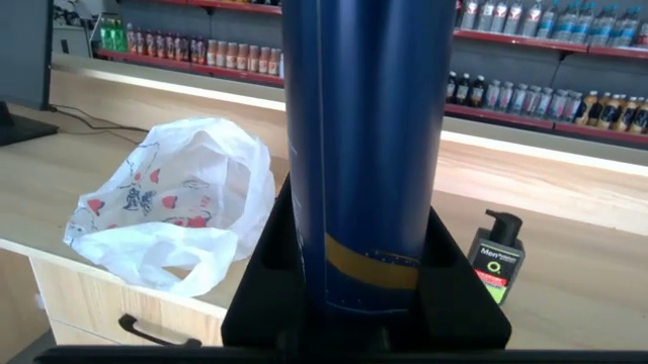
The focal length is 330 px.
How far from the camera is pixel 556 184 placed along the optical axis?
71.9 centimetres

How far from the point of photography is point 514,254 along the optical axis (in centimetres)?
44.3

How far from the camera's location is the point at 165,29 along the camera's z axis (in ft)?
8.676

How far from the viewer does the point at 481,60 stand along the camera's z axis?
2159 millimetres

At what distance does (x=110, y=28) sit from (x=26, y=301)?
200.0cm

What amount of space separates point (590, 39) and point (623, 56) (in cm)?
18.6

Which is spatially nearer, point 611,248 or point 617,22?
point 611,248

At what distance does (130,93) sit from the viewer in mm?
908

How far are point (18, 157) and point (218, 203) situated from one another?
1.626 ft

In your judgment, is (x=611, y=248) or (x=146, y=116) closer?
(x=611, y=248)

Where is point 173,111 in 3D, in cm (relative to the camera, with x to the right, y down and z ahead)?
(-40.8, -19.3, 89.8)

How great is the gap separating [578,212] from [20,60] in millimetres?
1276

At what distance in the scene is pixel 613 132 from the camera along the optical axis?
1940mm

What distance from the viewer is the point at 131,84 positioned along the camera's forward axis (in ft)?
2.928

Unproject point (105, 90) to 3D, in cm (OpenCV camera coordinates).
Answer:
(-61.5, -26.0, 92.6)

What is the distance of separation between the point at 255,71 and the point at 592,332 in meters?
2.377

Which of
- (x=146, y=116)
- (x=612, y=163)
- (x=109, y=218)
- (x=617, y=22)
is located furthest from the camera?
(x=617, y=22)

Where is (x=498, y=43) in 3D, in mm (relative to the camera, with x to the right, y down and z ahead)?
(1115, -882, 2089)

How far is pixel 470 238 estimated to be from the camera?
64.6 centimetres

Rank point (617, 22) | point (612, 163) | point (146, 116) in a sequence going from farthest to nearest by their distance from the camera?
point (617, 22) > point (146, 116) > point (612, 163)

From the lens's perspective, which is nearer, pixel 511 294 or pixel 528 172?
pixel 511 294

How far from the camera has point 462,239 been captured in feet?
2.098

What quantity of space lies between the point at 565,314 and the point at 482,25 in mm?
1958
